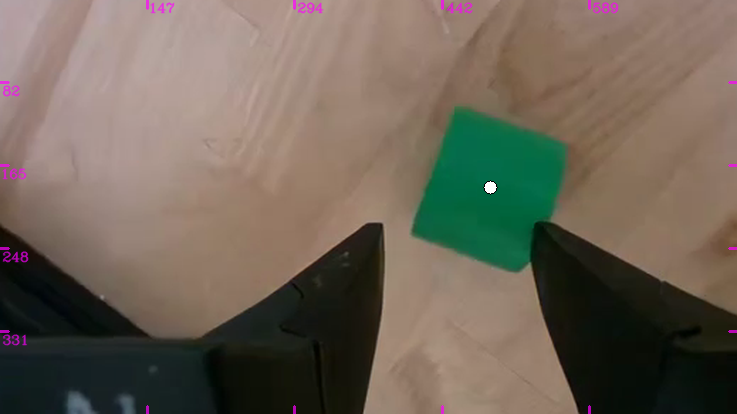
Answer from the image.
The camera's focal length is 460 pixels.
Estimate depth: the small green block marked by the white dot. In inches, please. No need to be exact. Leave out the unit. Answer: 4
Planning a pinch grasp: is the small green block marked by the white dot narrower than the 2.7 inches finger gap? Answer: yep
